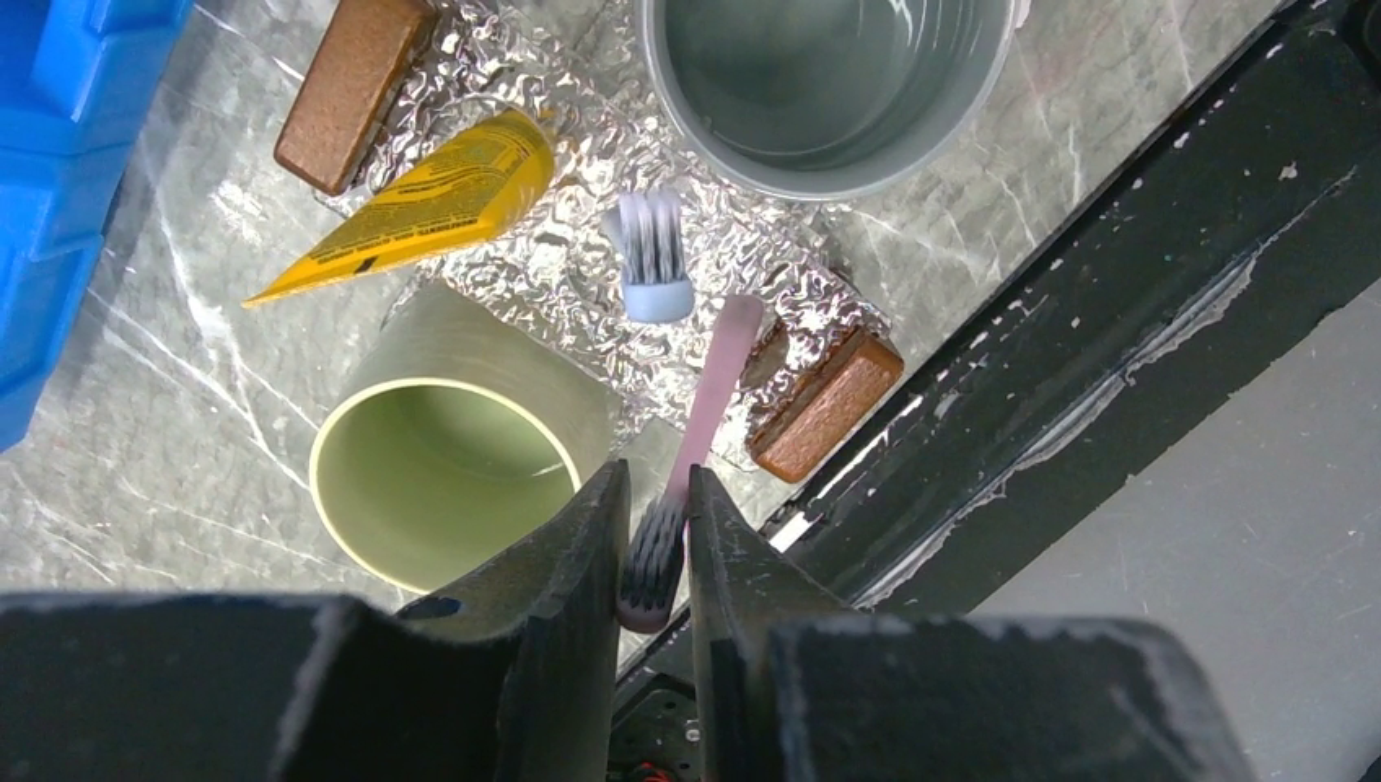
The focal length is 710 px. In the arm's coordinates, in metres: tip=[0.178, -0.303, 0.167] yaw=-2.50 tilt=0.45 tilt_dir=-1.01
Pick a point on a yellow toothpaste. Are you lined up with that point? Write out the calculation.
Yellow toothpaste: pixel (448, 207)
Going straight down, the gripper lands at: (659, 477)
Error right in the image ≈ -0.041 m
Error up in the image ≈ 0.054 m
Image right, in the arm's axes = (cos(yaw), sin(yaw)) = (cos(-2.50), sin(-2.50)) = (-0.801, -0.598)
Image up, in the arm's axes = (-sin(yaw), cos(yaw)) = (0.598, -0.801)
Move = error right * image right + error up * image up = -0.041 * (-0.801, -0.598) + 0.054 * (0.598, -0.801) = (0.065, -0.019) m
Goal = tip + move = (0.178, -0.303) + (0.065, -0.019) = (0.243, -0.322) m
Length of the move = sqrt(0.065^2 + (-0.019)^2) = 0.068 m
Lined up (within 0.02 m)? 0.068 >= 0.02, so no
